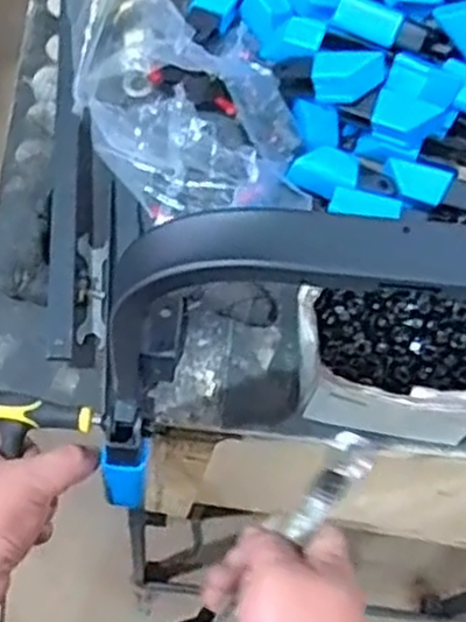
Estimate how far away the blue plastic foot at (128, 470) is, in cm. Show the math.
Edges: (143, 438), (134, 510)
Physical span ≈ 4.8 cm
Span in pixels = sqrt((143 - 134)^2 + (510 - 438)^2) = 73 px
Focal length ≈ 820 px
Distance = focal length * physical span / span in pixels = 820 * 4.8 / 73 = 53.9 cm
